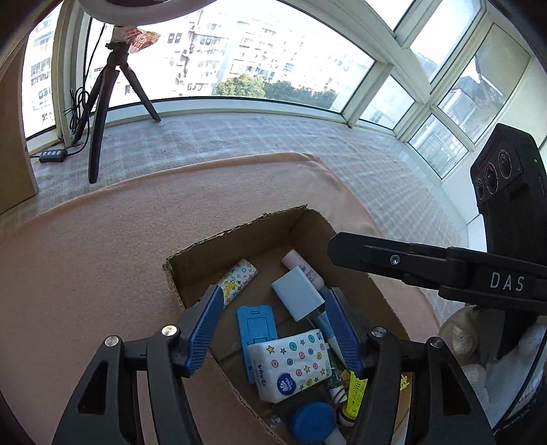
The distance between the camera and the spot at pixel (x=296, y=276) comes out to 215 mm.
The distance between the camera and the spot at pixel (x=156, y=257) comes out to 198 mm.
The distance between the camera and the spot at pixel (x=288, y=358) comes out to 150 mm.
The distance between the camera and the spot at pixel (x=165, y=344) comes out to 63 mm.
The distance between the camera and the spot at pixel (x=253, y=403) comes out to 148 mm.
